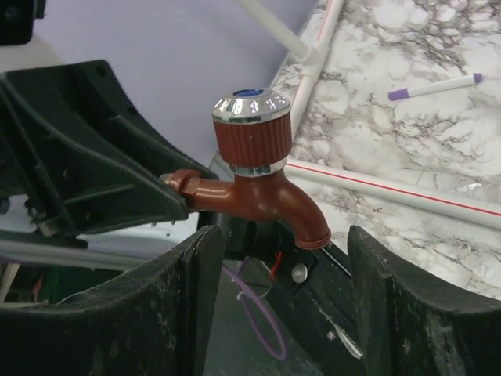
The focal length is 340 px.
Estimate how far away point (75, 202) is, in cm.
20.4
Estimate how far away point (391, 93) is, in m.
0.483
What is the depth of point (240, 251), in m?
0.494
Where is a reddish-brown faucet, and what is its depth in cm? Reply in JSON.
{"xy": [261, 197], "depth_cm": 17.2}
